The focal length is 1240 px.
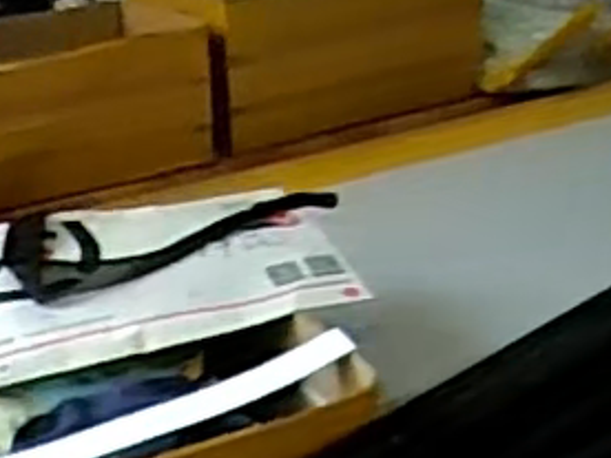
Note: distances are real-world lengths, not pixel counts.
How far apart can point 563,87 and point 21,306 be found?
950mm

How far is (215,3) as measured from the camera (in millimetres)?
1507

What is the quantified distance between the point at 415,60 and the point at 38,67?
1.618ft

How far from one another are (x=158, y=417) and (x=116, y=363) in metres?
0.08

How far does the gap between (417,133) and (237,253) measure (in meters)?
0.63

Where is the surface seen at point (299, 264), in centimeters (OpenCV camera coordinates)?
(-0.5, 2.8, 99.6)

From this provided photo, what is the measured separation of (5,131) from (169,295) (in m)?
0.55

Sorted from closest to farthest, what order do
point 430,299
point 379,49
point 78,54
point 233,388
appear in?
point 233,388
point 430,299
point 78,54
point 379,49

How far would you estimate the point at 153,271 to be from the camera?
38.83 inches

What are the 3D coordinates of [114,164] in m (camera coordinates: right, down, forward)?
(-0.232, -0.078, 1.493)

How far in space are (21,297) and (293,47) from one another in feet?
2.21

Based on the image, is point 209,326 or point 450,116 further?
point 450,116

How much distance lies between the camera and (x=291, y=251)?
3.342 feet

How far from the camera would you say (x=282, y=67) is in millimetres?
1554

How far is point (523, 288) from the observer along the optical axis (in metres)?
1.30

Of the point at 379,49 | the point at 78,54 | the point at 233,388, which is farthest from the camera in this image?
the point at 379,49

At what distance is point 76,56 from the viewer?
1438 mm

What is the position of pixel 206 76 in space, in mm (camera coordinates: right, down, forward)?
(-120, -184, 1510)

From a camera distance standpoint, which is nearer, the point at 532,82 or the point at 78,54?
the point at 78,54

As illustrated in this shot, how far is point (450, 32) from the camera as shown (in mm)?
1634

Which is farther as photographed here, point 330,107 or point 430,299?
point 330,107

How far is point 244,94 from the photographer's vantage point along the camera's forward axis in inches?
60.54

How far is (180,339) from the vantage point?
935mm
